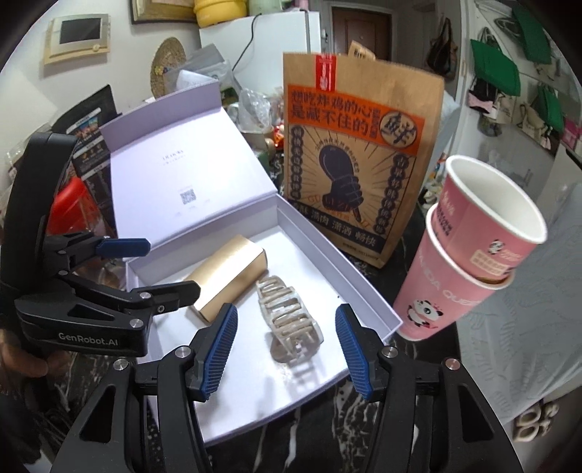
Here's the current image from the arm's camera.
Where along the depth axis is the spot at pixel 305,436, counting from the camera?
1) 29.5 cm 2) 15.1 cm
2) 15.1 cm
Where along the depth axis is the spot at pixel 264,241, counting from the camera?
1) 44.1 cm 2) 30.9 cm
2) 30.9 cm
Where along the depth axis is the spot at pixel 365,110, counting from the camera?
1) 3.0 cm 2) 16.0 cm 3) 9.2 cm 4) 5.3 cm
2) 16.0 cm
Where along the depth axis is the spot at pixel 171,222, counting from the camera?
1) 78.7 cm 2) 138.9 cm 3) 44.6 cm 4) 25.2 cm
4) 25.2 cm
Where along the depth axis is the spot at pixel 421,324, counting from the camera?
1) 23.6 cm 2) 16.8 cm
2) 16.8 cm
